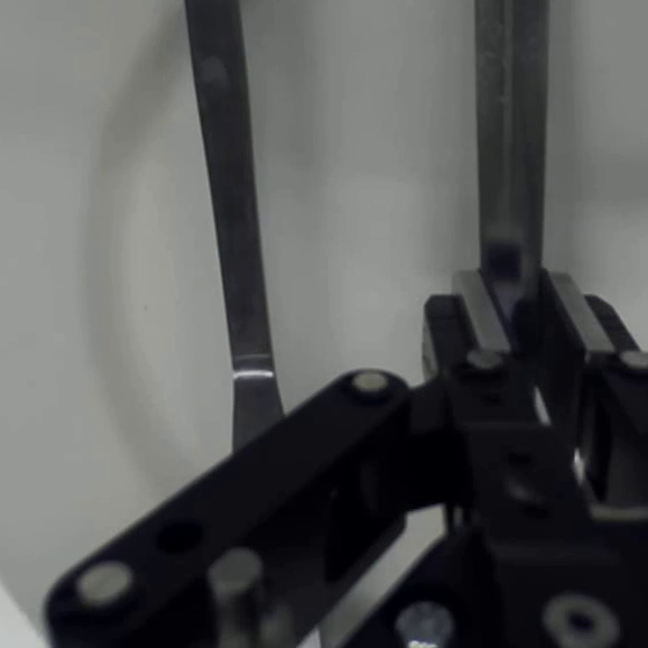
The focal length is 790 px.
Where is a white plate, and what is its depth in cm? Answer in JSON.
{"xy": [11, 277], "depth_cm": 18.8}
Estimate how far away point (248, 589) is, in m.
0.082
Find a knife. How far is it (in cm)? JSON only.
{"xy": [226, 103], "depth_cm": 17.0}
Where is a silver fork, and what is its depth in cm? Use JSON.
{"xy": [512, 68], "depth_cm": 16.6}
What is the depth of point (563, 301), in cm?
15.3
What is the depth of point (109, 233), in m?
0.192
